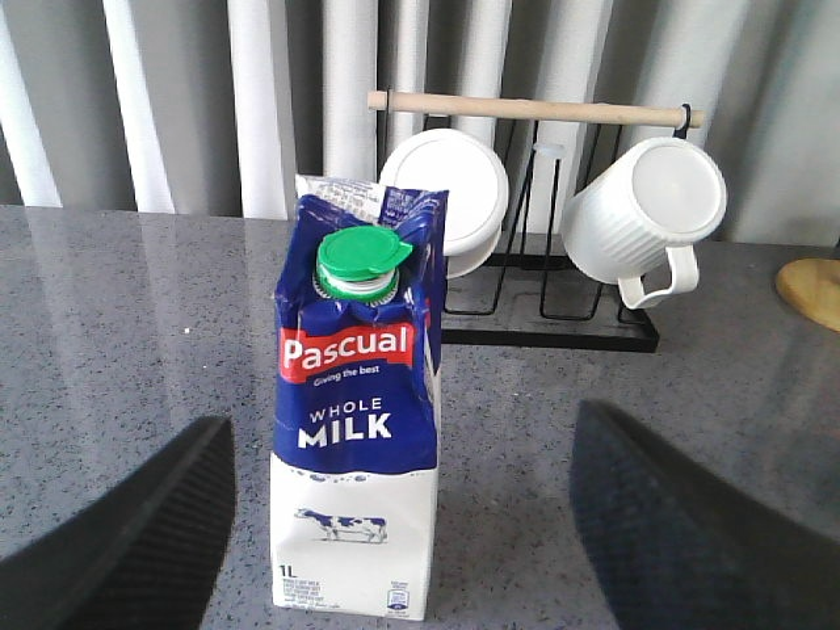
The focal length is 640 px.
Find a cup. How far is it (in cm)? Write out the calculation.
Pixel: (637, 219)
Endpoints: (593, 277), (719, 170)
Span in pixels = √((719 - 593)² + (277 - 170)²) = 165 px
True span ≈ 11.5 cm
Depth = focal length × true span / span in pixels = 640 × 11.5 / 165 = 44.6 cm
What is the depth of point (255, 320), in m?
0.517
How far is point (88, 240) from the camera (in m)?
0.607
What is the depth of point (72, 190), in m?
0.654
